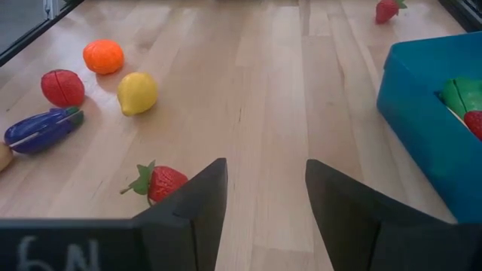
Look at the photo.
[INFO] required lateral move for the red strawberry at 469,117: right
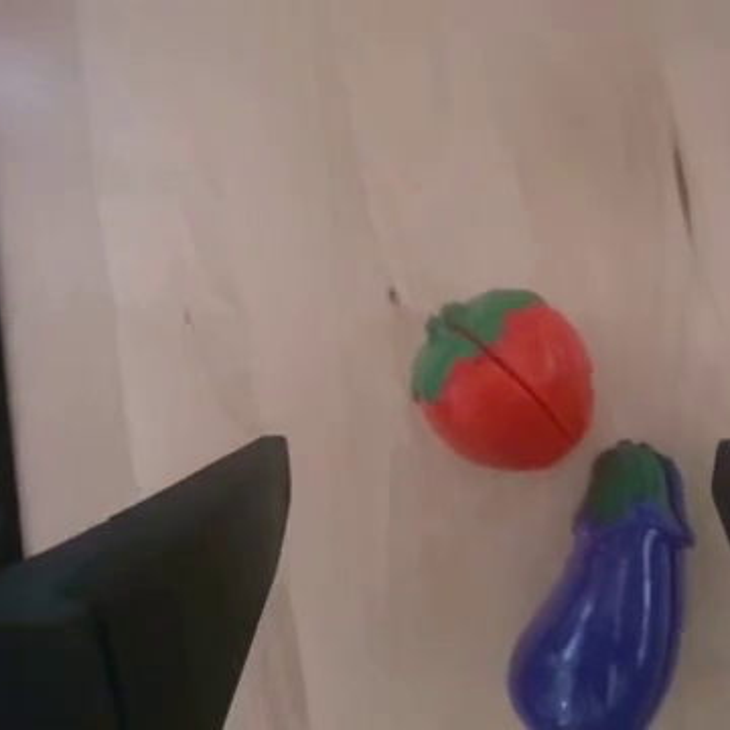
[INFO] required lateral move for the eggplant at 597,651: right
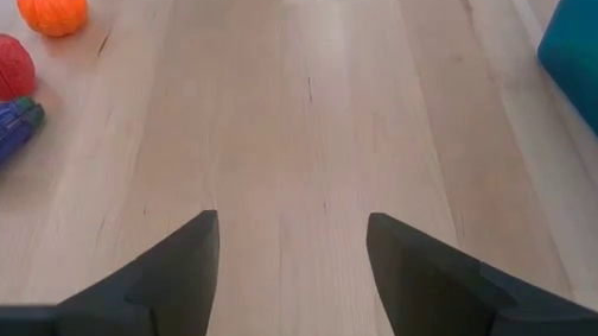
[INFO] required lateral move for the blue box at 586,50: right
